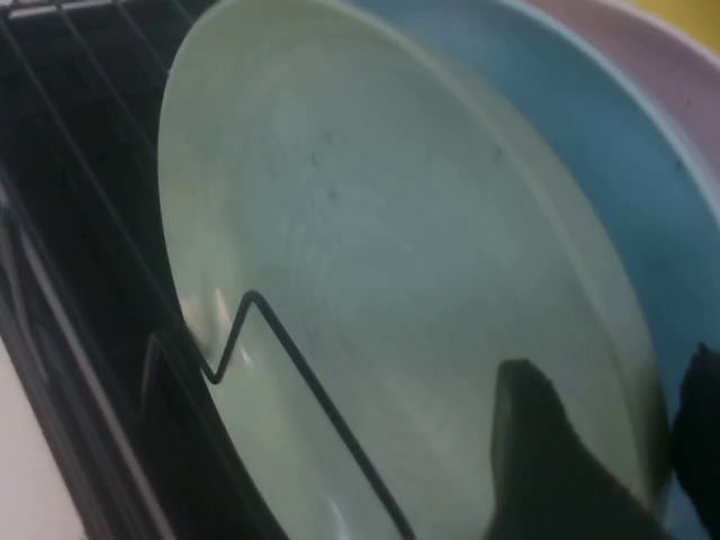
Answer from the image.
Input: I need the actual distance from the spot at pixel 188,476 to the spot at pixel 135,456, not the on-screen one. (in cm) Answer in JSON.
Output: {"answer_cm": 2.0}
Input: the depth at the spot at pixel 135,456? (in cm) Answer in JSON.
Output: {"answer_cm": 24.0}
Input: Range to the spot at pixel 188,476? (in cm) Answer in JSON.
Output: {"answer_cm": 24.2}
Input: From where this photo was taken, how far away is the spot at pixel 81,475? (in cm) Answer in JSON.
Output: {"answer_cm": 24.7}
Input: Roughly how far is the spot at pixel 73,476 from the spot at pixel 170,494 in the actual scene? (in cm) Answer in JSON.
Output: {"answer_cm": 4.1}
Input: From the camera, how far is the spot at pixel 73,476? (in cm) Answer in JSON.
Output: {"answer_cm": 25.0}
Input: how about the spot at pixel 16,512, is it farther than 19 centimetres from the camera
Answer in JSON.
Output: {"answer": true}
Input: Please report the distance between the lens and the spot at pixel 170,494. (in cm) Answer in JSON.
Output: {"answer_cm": 23.7}
